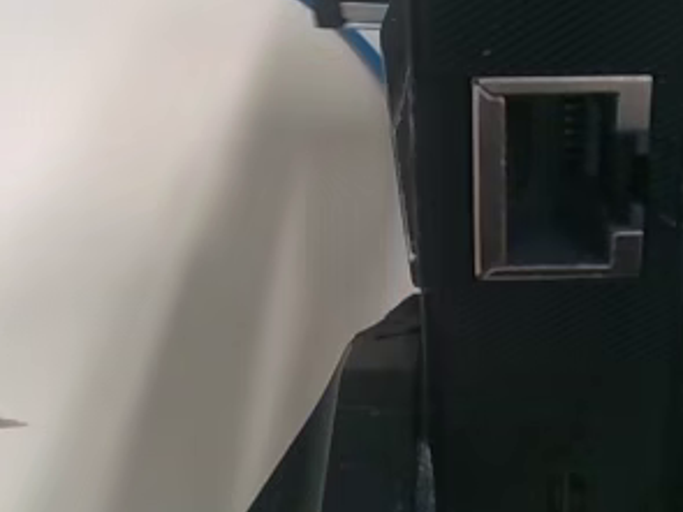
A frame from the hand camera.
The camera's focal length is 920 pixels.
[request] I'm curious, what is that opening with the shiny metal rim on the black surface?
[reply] It looks like an Ethernet port.
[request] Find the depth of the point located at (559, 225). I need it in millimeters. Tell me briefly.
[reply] 69 millimetres.
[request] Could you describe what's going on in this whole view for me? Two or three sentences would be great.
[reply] This is a close-up with a dark, black surface filling the right side, and a metal-rimmed socket is set into it. A pale, softly shadowed surface takes up most of the left side. A bit of something blue shows near the top, and a dark angled piece juts out at the bottom.
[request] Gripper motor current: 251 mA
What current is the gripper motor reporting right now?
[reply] 251 mA
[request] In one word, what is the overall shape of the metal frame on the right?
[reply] Rectangular
